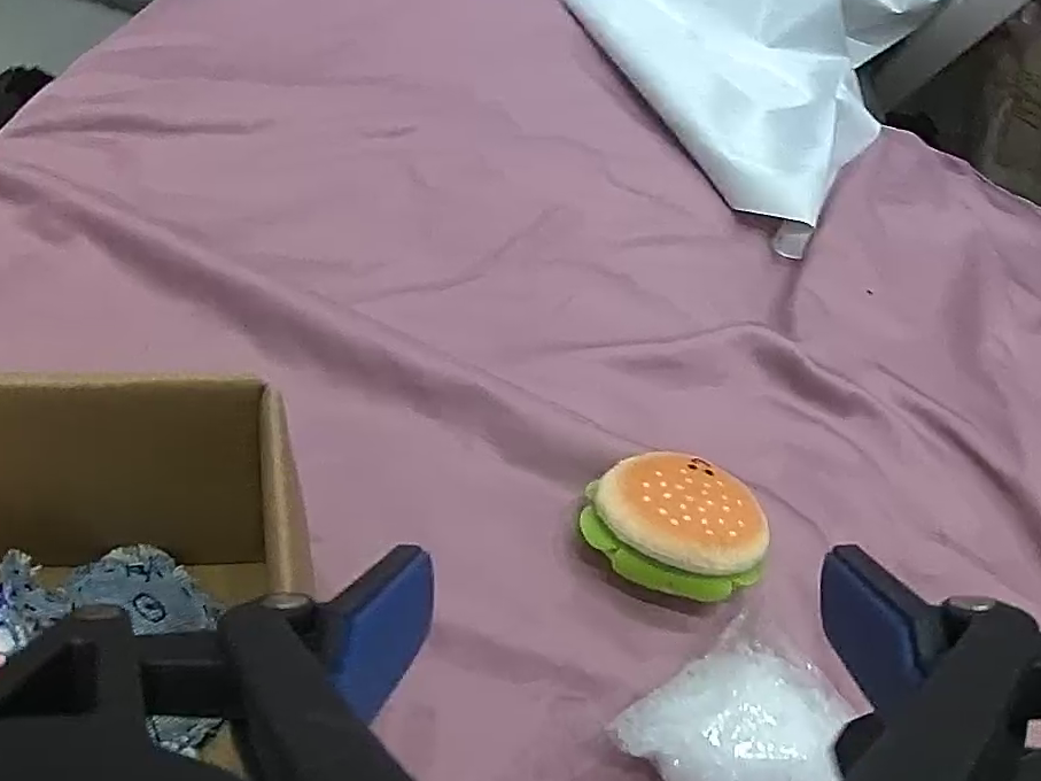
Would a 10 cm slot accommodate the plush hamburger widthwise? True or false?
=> True.
